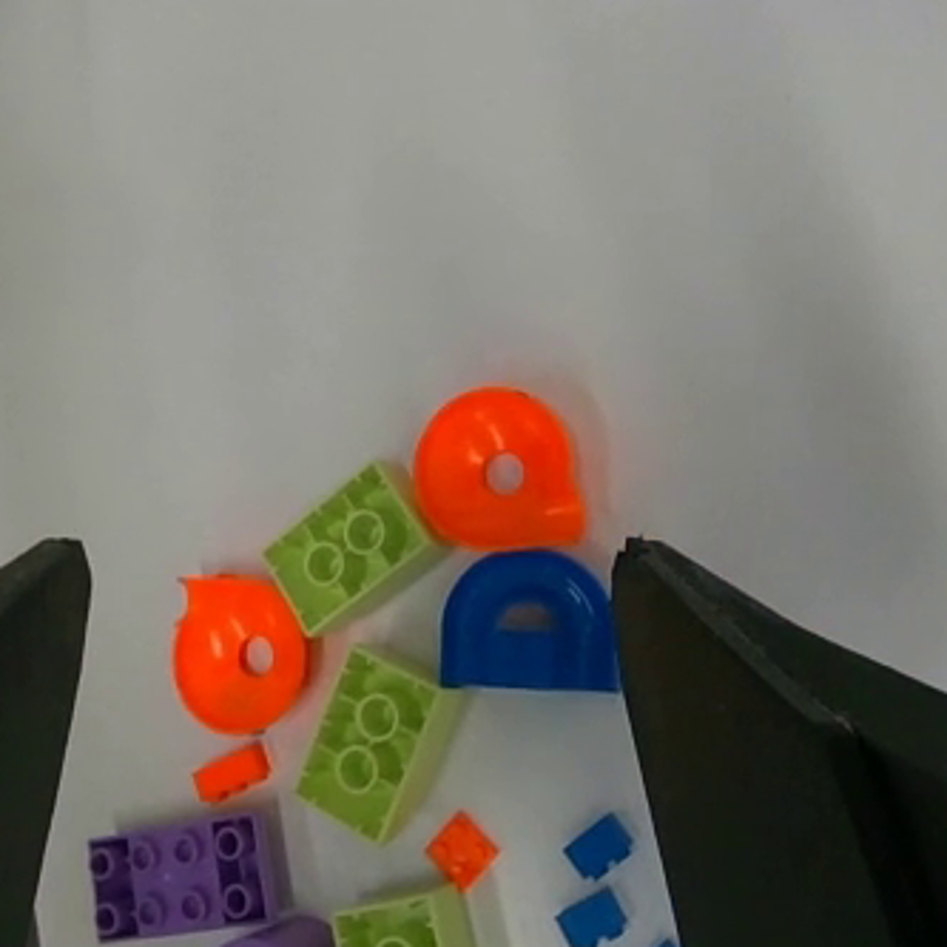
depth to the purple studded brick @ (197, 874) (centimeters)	33.5
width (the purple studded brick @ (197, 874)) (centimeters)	3.0
